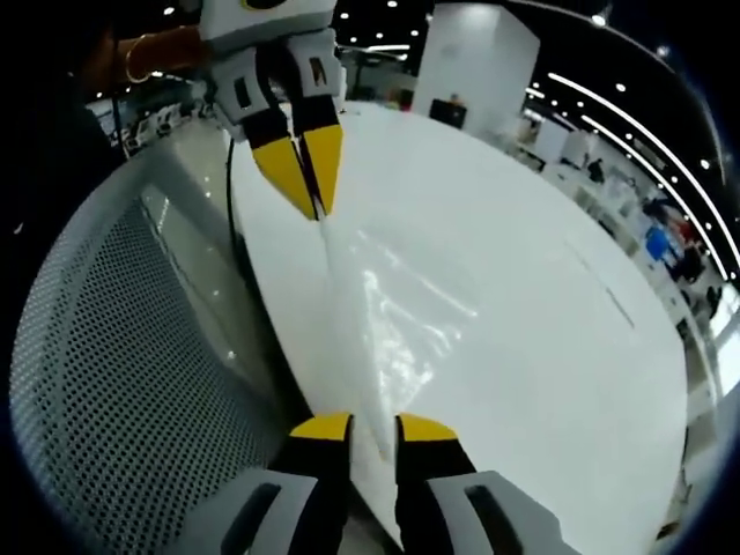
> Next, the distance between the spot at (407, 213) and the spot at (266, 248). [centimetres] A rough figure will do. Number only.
21
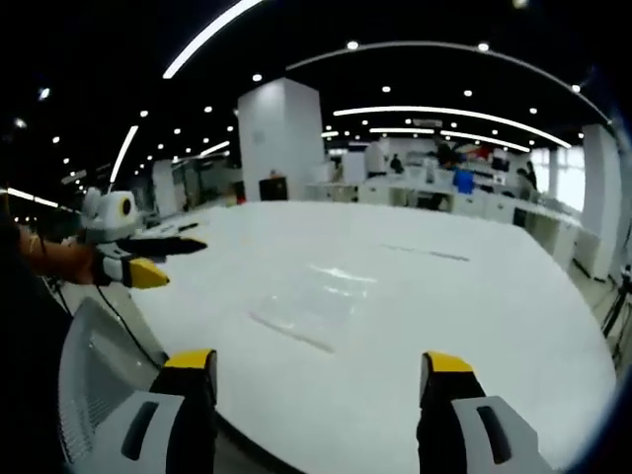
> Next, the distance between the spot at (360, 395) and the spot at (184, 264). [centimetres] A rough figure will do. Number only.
62
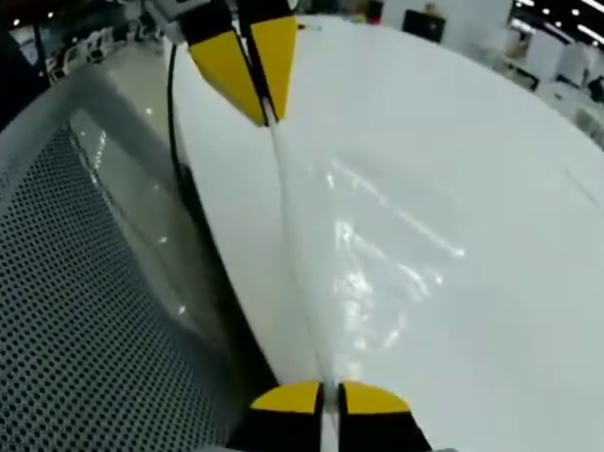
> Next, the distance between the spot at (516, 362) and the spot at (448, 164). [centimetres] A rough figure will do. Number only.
24
